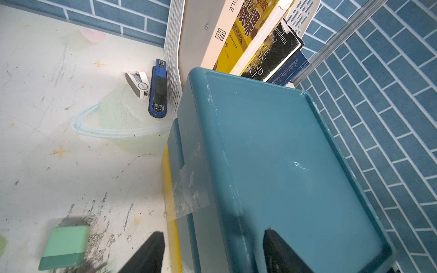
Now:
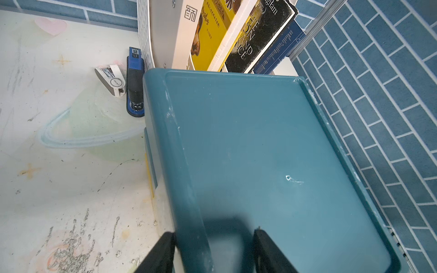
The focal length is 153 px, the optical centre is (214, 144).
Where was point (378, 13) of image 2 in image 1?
[373, 53]
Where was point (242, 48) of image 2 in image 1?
[253, 69]
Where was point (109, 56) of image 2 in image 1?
[138, 65]
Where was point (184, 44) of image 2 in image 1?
[210, 58]
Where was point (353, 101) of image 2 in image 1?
[351, 126]
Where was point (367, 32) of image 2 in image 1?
[363, 67]
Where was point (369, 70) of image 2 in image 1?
[365, 100]
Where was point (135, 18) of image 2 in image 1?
[163, 36]
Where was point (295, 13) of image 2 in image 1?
[301, 44]
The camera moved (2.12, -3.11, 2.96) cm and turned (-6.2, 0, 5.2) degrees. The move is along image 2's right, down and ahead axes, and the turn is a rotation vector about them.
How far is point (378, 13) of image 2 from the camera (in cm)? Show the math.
In image 1: (373, 53)
Lens distortion: small, but non-square pixels can throw off triangulation
Depth ≈ 47.3 cm
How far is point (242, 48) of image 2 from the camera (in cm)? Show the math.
In image 1: (253, 69)
Lens distortion: small, but non-square pixels can throw off triangulation
Depth ≈ 36.2 cm
